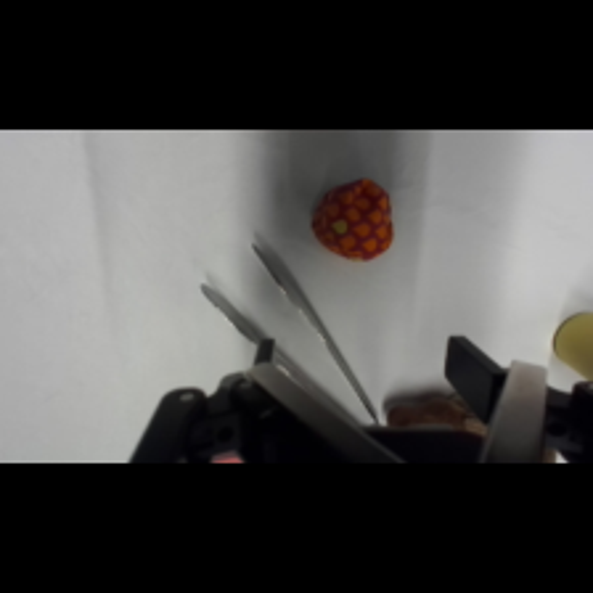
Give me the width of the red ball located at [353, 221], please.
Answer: about 0.06m
